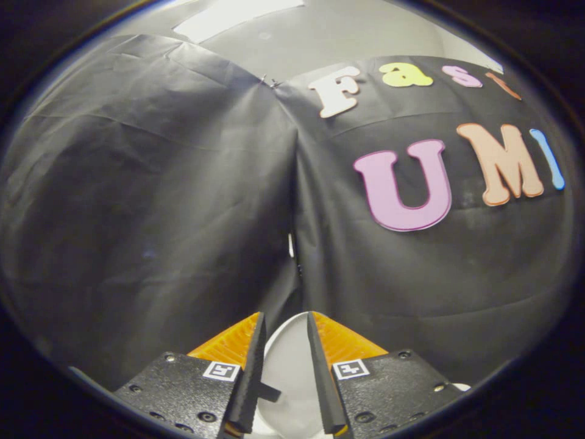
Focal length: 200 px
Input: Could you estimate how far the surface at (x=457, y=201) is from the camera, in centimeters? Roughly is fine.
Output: Maybe 46 centimeters.
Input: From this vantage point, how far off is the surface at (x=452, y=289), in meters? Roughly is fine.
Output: 0.43 meters, roughly.
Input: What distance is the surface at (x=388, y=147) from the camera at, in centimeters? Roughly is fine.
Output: That's 60 centimeters.
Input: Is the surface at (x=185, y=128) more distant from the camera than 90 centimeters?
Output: Nope.
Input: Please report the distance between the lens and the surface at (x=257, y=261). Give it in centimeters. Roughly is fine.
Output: Around 50 centimeters.
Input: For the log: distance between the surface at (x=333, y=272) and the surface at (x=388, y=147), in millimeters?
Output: I'd say 555 millimeters.
